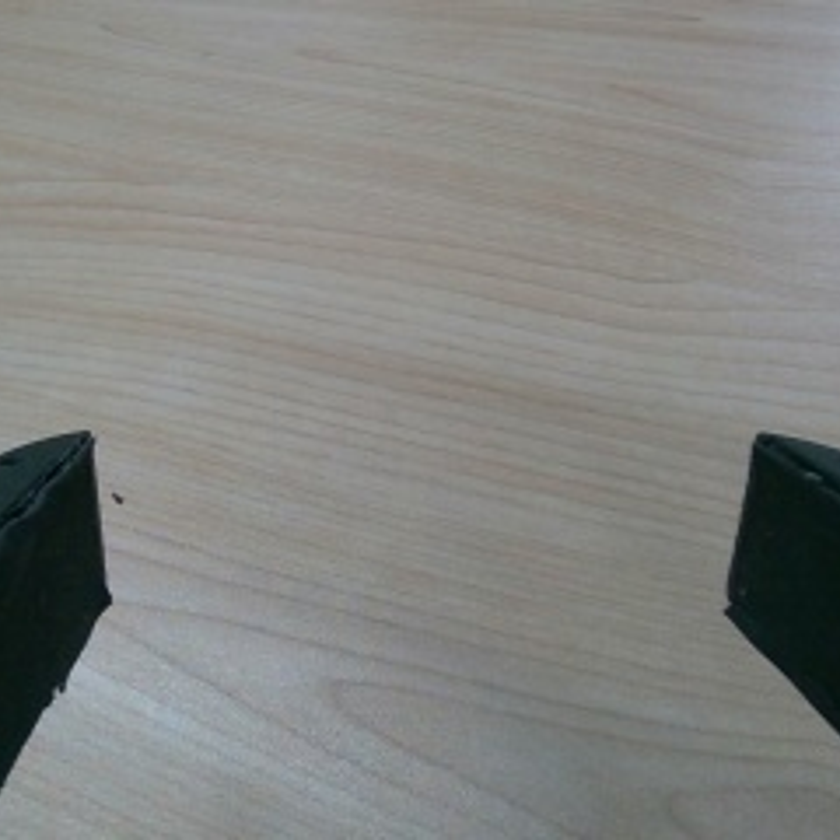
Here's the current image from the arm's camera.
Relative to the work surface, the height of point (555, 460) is 0 mm.
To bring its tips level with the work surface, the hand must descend 45 mm.
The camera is 138 mm above the work surface.
